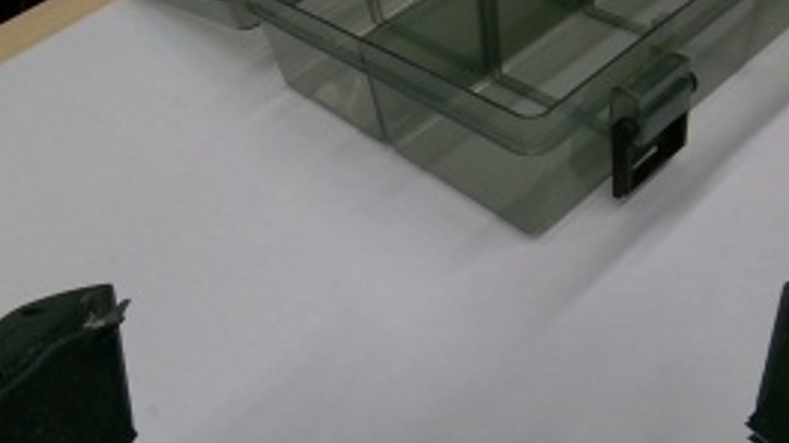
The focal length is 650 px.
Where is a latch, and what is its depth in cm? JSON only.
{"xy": [656, 100], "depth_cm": 15.9}
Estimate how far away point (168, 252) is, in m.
0.203
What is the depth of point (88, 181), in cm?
23.3
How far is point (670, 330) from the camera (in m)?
0.154
